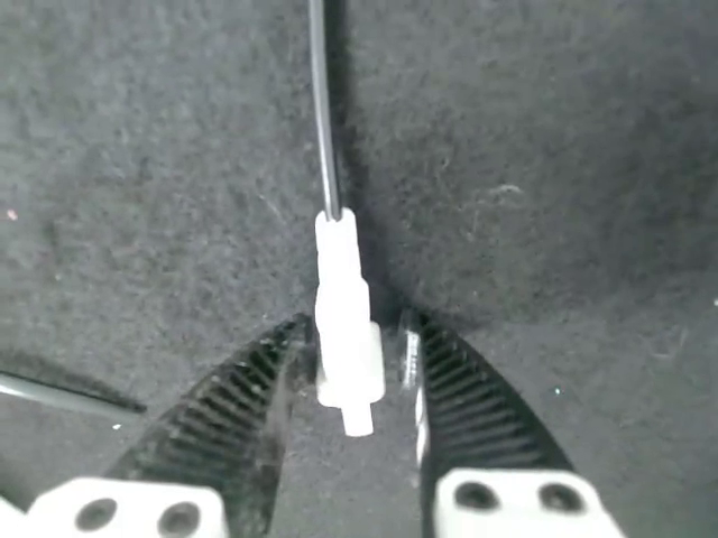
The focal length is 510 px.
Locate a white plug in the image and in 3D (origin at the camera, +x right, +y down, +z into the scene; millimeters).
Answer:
(340, 280), at (-2, 4, 102)

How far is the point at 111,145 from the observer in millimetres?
97

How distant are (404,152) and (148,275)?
0.064 meters

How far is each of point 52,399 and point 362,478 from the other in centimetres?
9.2

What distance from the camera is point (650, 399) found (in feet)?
0.430

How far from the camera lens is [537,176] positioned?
0.317ft

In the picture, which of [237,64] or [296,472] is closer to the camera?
[237,64]

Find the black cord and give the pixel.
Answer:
[324,113]

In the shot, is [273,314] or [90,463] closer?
[273,314]

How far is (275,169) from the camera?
0.323 ft

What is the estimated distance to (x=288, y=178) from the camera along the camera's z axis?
99 mm

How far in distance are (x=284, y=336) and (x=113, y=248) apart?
0.137 feet

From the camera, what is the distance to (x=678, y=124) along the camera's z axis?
3.52 inches

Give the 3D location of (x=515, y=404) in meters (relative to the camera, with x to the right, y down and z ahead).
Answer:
(0.030, 0.026, 0.094)

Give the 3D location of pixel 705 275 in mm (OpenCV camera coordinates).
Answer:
(74, 3, 108)

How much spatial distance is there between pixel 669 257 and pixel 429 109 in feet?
0.197

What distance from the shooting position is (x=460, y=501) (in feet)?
0.246

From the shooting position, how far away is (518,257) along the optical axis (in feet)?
0.353

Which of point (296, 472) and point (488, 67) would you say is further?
point (296, 472)
